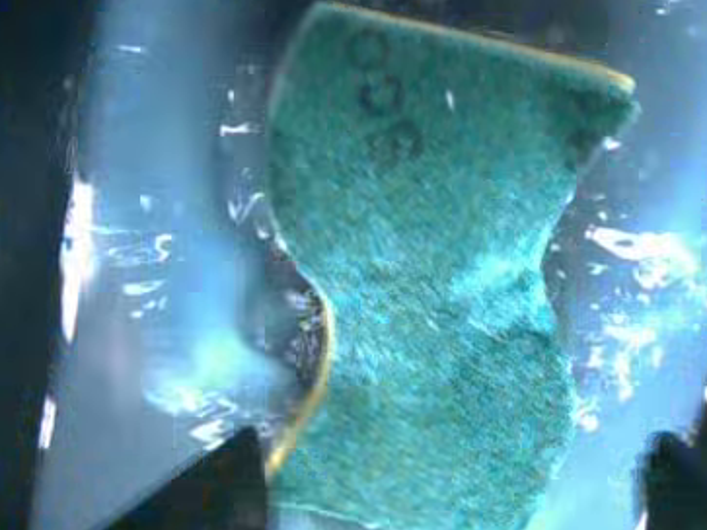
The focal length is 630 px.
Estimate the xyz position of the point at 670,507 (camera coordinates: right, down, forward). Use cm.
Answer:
(4.1, 3.2, 7.8)

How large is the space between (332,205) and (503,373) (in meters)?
0.06

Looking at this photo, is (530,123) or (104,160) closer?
(530,123)

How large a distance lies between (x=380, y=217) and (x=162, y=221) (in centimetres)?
5.6

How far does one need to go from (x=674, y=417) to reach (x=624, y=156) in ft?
0.28

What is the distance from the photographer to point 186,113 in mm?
147

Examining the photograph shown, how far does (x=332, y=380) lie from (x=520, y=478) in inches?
2.09

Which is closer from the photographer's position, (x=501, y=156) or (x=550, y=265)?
(x=501, y=156)

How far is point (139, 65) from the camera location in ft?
0.47

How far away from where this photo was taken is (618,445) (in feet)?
0.60

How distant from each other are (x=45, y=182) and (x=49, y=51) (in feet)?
0.09

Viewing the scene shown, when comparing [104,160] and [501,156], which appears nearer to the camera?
[501,156]

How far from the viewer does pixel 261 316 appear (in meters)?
0.17

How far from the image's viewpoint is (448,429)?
0.482 ft

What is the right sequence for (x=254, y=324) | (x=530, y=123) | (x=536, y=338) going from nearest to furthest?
1. (x=530, y=123)
2. (x=536, y=338)
3. (x=254, y=324)

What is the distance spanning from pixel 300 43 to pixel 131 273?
0.07m

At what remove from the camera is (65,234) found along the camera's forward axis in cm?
15.6

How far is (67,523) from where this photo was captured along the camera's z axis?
7.40 inches

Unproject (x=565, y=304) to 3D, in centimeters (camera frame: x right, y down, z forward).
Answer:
(5.8, 1.1, 16.5)

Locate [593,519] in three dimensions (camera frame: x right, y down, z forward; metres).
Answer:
(0.076, 0.081, 0.193)

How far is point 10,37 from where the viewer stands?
0.12 metres

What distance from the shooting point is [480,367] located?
0.468 ft

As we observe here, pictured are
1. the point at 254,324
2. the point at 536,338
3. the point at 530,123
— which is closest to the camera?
the point at 530,123
